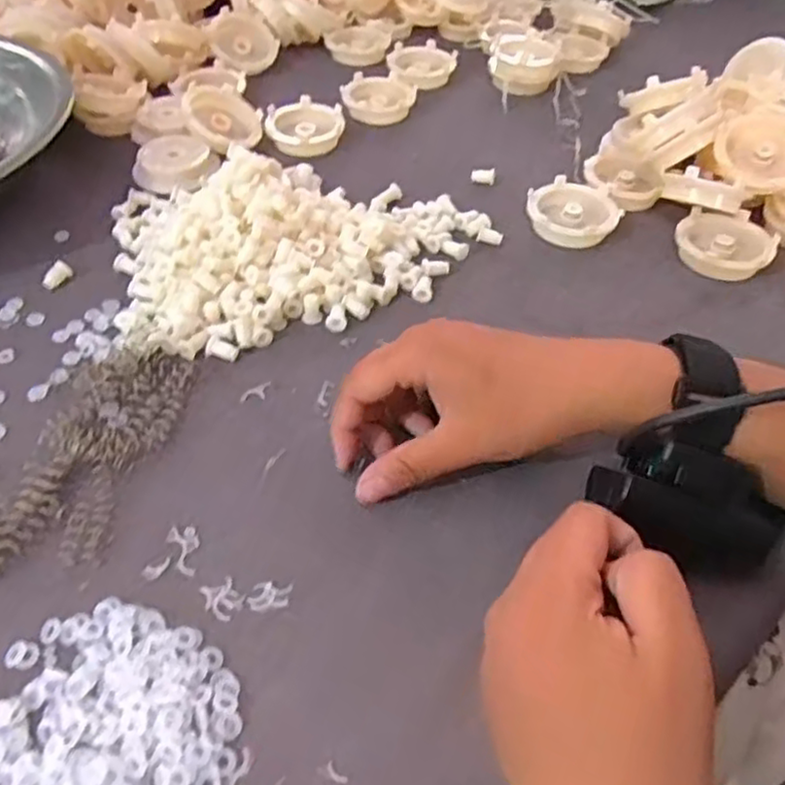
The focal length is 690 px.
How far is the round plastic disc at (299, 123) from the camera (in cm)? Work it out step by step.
Opposite edges: (264, 124), (345, 124)
True size: about 6.3 cm
Apparent size = 345 - 264 = 81 px
Depth = focal length * true size / apparent size = 690 * 6.3 / 81 = 53.7 cm
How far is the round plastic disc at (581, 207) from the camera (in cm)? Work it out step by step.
Opposite edges: (526, 211), (624, 211)
True size: about 6.6 cm
Apparent size = 624 - 526 = 98 px
Depth = focal length * true size / apparent size = 690 * 6.6 / 98 = 46.5 cm
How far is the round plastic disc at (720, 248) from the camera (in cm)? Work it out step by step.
Opposite edges: (673, 239), (779, 240)
True size: about 6.8 cm
Apparent size = sqrt((779 - 673)^2 + (240 - 239)^2) = 106 px
Depth = focal length * true size / apparent size = 690 * 6.8 / 106 = 44.3 cm
